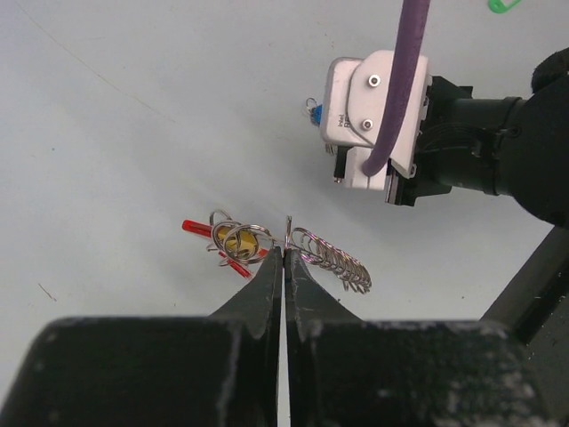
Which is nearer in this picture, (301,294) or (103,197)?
(301,294)

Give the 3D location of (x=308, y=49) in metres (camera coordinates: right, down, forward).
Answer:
(0.022, -0.178, 0.370)

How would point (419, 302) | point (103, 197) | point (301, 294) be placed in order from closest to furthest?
point (301, 294)
point (419, 302)
point (103, 197)

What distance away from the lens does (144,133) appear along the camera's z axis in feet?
1.17

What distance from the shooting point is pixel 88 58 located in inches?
14.71

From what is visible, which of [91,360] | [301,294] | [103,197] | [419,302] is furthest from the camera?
[103,197]

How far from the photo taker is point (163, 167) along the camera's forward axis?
34.8 centimetres

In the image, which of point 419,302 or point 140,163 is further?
point 140,163

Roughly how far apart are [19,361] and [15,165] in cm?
19.1

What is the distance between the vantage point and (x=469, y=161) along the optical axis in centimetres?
19.9

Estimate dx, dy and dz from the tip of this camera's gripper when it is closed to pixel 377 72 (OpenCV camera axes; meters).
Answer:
(0.042, -0.082, 0.005)

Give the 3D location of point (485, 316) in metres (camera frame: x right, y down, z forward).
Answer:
(0.185, 0.093, 0.321)

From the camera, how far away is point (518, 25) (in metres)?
0.37

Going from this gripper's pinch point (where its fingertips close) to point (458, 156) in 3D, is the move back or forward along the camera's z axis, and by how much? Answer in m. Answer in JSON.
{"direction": "forward", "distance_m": 0.055}

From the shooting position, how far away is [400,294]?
32.0cm

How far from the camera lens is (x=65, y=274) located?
1.081 ft

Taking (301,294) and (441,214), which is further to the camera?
(441,214)

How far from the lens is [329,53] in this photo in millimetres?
368

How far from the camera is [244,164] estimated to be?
0.35 m

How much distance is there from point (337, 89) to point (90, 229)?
11.41 inches

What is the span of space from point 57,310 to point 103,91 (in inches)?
8.93

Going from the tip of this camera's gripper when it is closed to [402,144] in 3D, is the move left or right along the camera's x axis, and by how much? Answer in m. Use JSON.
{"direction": "right", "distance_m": 0.056}

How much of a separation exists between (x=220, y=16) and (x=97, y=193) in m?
0.23

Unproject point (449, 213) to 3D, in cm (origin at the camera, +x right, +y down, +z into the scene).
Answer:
(15.6, -0.2, 33.3)

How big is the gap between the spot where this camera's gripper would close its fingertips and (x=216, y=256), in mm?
193

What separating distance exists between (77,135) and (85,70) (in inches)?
2.94

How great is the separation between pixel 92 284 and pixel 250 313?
0.998 feet
